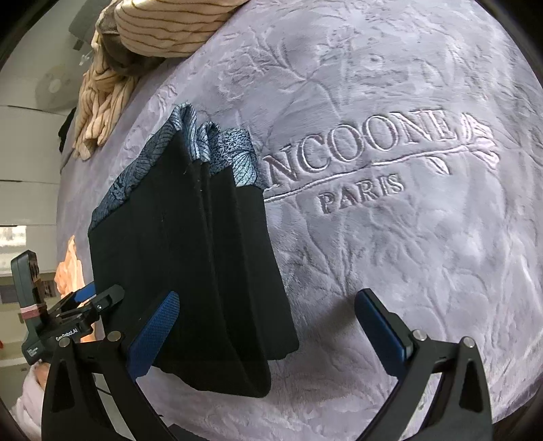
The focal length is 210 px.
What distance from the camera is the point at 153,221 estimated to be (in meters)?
0.13

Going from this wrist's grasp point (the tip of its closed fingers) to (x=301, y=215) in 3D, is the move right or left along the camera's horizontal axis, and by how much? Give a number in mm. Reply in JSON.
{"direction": "right", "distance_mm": 23}

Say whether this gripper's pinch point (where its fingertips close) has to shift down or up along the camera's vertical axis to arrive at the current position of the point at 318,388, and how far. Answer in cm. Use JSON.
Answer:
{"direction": "down", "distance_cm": 6.8}

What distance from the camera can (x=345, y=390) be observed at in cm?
9.9

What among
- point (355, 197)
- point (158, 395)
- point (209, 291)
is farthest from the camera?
point (158, 395)

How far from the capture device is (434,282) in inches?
3.63

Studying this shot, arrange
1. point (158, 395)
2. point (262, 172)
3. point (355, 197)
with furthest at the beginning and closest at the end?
1. point (158, 395)
2. point (262, 172)
3. point (355, 197)

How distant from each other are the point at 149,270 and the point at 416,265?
183mm

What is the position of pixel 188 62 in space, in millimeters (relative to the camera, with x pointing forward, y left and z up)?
(197, 106, 227)

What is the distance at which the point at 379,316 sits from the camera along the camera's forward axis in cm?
7.6

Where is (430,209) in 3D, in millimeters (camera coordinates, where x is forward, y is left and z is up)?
(98, -100, 14)

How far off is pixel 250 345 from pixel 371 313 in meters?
0.06

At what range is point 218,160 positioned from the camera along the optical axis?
12.6 cm

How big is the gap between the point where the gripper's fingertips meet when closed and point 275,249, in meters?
0.03

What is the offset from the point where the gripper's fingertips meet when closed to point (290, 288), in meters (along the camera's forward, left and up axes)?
(0.009, -0.015, -0.002)

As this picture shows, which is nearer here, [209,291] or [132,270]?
[209,291]

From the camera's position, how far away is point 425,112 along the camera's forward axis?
0.320ft

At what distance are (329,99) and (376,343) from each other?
0.500 ft

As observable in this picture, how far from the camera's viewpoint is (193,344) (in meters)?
0.10

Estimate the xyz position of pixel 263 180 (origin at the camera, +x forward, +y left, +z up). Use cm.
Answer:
(15.4, 0.2, 3.9)

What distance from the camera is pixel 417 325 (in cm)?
9.1

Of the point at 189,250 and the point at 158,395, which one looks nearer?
the point at 189,250

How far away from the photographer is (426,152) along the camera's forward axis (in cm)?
10.1

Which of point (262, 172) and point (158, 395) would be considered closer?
point (262, 172)

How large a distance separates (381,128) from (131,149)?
0.31 metres

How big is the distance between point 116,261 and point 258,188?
0.550ft
